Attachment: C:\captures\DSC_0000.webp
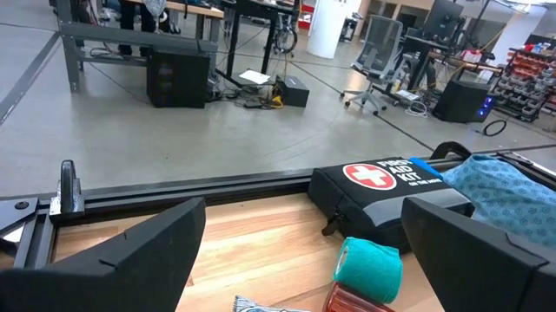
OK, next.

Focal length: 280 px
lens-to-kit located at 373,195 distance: 0.32m
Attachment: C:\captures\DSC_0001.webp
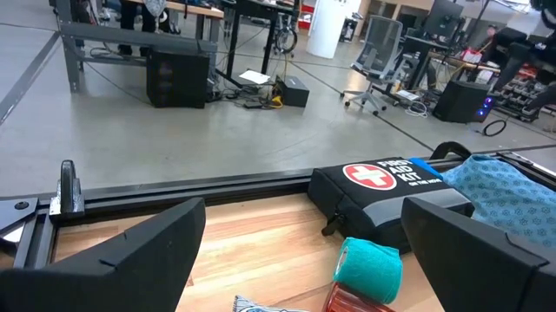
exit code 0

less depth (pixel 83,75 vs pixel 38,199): pixel 38,199
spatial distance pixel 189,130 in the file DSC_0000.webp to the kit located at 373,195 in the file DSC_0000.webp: 2.17m
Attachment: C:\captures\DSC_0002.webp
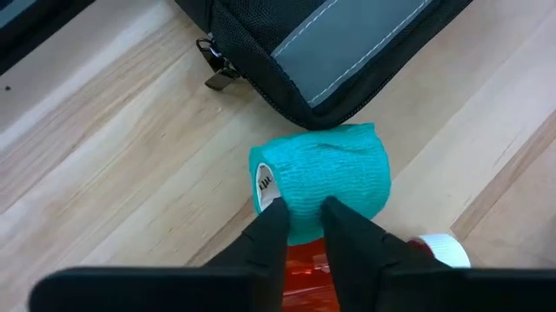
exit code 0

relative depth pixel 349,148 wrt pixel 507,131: -0.06m
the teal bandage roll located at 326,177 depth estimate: 0.11m
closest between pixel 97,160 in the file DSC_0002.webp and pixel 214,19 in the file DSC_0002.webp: pixel 214,19 in the file DSC_0002.webp
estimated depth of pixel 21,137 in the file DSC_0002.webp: 0.14m
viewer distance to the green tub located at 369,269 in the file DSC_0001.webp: 0.25m
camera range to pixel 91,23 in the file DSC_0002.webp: 0.15m
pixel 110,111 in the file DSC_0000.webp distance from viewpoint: 2.30m
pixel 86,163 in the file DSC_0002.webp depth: 0.14m
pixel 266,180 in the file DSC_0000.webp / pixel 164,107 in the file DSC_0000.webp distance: 2.51m
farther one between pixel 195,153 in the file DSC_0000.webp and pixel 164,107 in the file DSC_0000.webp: pixel 164,107 in the file DSC_0000.webp
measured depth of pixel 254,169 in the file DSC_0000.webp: 2.01m
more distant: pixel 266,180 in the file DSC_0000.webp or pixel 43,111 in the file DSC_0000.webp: pixel 43,111 in the file DSC_0000.webp
